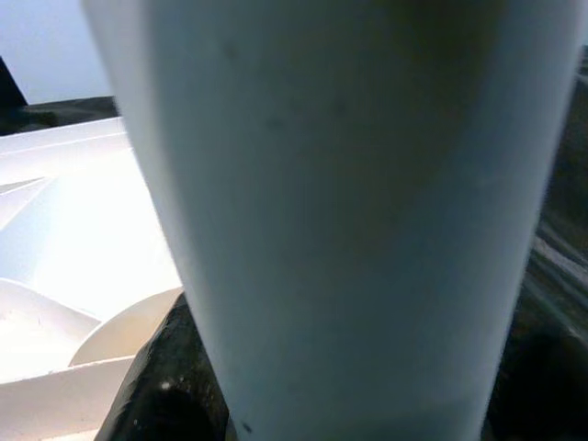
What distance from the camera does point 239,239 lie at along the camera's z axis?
1.93 inches

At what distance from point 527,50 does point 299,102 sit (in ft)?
0.102

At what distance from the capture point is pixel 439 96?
0.042 meters

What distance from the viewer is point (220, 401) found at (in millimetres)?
60

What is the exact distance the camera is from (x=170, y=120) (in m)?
0.047

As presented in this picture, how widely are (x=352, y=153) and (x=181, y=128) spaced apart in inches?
0.85

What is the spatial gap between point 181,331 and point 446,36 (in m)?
0.057

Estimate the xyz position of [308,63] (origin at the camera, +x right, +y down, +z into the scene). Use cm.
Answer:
(0.1, -1.6, 3.9)

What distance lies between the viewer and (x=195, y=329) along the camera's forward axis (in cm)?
6.3

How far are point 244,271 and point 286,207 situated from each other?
0.012 meters

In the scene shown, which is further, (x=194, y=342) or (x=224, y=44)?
(x=194, y=342)

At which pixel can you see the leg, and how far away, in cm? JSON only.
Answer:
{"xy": [341, 210], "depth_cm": 4.5}

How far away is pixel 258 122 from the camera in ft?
0.138

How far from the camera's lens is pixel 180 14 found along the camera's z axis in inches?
1.59

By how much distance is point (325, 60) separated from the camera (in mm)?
39

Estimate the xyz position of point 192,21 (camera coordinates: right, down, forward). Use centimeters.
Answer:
(-1.1, -2.1, 4.0)
